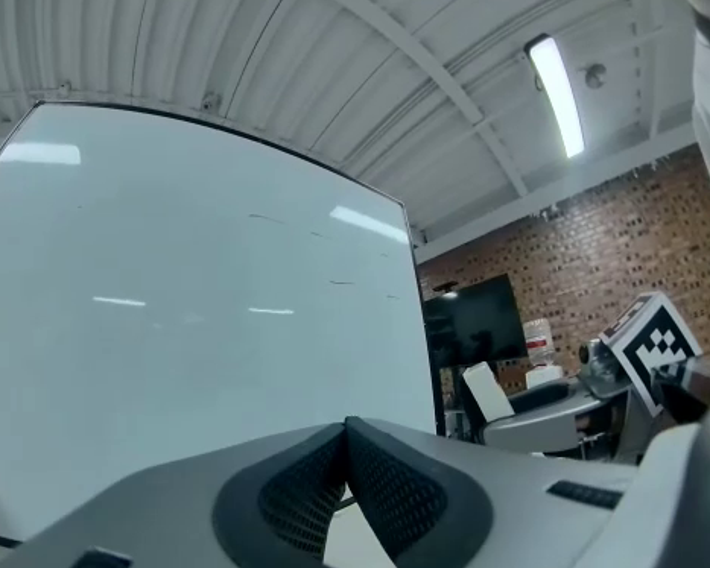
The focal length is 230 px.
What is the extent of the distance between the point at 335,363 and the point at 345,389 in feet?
0.200

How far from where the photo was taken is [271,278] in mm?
435

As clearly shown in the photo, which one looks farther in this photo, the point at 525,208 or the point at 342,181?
the point at 525,208

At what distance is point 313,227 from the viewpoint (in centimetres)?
55.0

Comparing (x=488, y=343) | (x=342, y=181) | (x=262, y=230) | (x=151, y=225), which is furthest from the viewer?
(x=488, y=343)

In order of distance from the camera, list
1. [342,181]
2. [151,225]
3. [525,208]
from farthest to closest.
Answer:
[525,208]
[342,181]
[151,225]

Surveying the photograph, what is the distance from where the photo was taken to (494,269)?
2.453 m

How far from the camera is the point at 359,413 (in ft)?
1.476

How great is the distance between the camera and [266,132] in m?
1.587

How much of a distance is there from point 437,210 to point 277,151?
2.649 m

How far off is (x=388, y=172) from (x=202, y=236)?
2175mm

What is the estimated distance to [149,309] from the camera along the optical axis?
28.0 cm

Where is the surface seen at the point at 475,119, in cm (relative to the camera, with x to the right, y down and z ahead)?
(90.2, -125.7, 146.5)

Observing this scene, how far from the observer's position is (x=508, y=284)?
169.4cm

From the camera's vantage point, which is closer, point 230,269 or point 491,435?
point 491,435

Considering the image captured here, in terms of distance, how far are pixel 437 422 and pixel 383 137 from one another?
2044mm

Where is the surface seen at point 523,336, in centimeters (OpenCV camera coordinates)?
(131.0, 37.3, 153.3)

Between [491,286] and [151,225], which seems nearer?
[151,225]

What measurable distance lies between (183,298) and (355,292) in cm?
37.0

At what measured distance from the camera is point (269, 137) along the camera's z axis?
1631 millimetres

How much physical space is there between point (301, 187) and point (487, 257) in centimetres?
262.4

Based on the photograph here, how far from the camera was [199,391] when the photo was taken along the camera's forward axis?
0.287 m

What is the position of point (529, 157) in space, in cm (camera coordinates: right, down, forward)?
(175.6, -132.0, 190.5)
